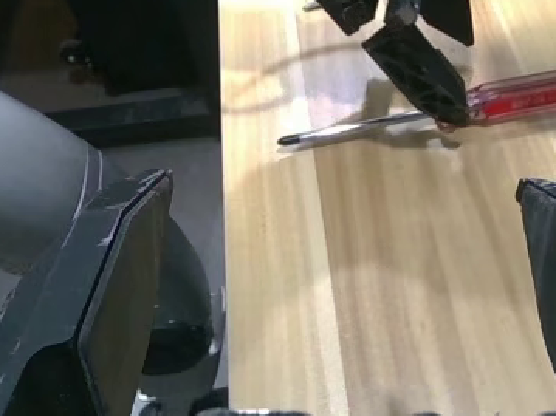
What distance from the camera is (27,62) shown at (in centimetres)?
126.4

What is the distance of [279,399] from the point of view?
27.6 centimetres

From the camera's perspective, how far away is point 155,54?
1.10 metres

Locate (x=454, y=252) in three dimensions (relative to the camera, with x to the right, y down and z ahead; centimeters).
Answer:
(8.9, 2.2, 30.6)

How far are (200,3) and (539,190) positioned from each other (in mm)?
791

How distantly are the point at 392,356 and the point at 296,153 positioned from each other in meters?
0.12

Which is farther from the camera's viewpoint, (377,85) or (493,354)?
(377,85)

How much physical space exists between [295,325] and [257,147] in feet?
0.35

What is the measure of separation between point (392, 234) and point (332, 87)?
0.351 ft

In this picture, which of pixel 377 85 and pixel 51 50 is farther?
pixel 51 50

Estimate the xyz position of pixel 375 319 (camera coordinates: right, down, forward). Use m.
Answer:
(0.046, 0.053, 0.291)

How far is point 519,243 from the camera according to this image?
0.31 meters

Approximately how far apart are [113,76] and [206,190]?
11.74 inches

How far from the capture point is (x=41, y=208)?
1.319ft

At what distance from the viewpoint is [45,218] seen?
1.338ft

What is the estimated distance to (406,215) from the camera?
319 millimetres

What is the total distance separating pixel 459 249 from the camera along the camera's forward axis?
0.31 meters

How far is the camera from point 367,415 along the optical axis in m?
0.27

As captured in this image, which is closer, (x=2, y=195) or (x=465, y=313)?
(x=465, y=313)

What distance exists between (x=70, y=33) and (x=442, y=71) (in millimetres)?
1173

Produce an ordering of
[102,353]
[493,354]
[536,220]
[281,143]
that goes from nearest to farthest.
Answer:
1. [102,353]
2. [536,220]
3. [493,354]
4. [281,143]

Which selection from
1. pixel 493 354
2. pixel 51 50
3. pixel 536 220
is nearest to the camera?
pixel 536 220

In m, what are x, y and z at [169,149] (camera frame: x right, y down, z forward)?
(-0.200, -0.109, 1.116)
